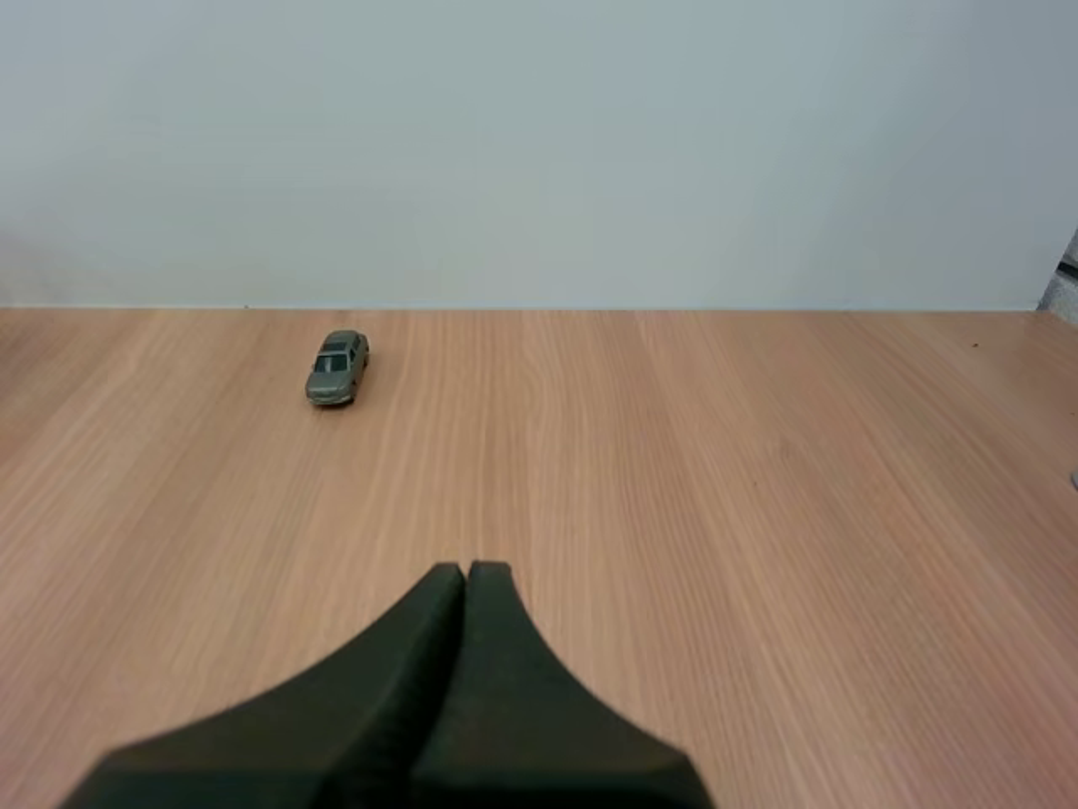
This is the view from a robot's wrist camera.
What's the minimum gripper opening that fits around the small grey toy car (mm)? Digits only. 28
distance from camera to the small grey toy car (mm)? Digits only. 372
